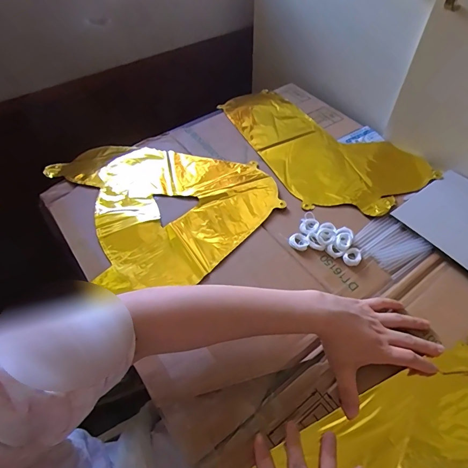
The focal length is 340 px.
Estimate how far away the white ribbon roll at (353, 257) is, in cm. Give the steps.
Endpoints: (342, 256), (362, 256)
Actual size ≈ 2.7 cm
Apparent size = 362 − 342 = 20 px
Depth = focal length × actual size / apparent size = 340 × 2.7 / 20 = 45.9 cm
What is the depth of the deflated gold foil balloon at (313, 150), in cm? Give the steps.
Endpoints: (219, 107), (414, 191)
Actual size ≈ 40.0 cm
Apparent size = √((414 − 219)² + (191 − 107)²) = 212 px
Depth = focal length × actual size / apparent size = 340 × 40.0 / 212 = 64.2 cm
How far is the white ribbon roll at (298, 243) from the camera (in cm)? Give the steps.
Endpoints: (288, 242), (309, 242)
Actual size ≈ 3.0 cm
Apparent size = 309 − 288 = 21 px
Depth = focal length × actual size / apparent size = 340 × 3.0 / 21 = 48.6 cm
